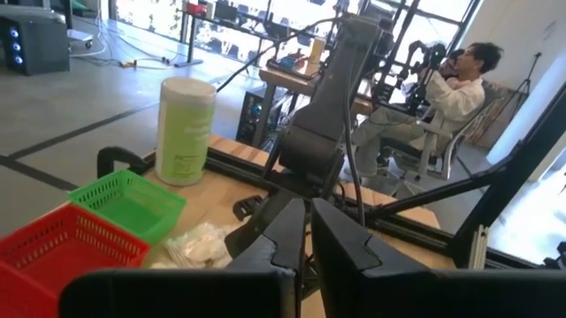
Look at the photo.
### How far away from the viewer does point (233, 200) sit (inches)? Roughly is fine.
25 in

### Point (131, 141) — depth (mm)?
2269 mm

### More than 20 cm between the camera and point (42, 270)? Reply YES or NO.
YES

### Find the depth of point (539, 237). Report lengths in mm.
2574 mm

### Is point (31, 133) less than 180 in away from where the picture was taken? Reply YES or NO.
YES

